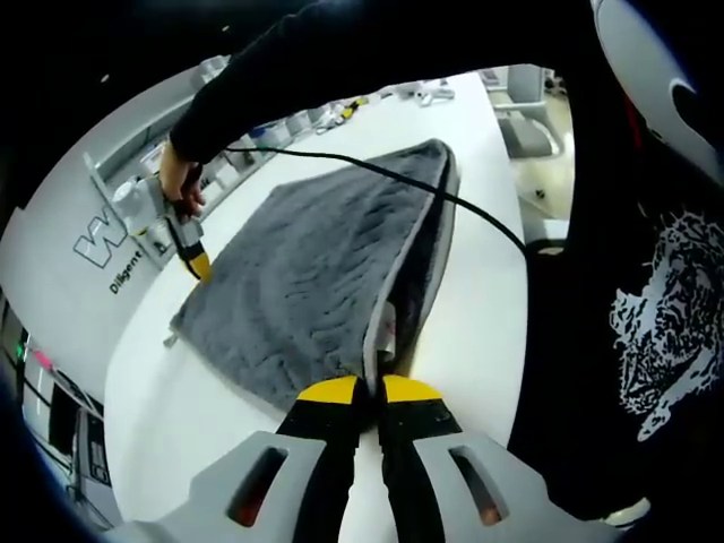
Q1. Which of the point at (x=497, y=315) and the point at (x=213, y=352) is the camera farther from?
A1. The point at (x=213, y=352).

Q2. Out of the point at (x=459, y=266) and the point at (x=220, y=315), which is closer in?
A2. The point at (x=459, y=266).

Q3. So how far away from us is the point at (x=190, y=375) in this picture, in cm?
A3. About 20.9 centimeters.

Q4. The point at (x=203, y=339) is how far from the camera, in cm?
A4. About 22.3 centimeters.

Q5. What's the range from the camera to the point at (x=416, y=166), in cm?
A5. About 26.4 centimeters.

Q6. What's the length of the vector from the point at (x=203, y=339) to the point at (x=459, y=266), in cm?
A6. About 27.5 centimeters.

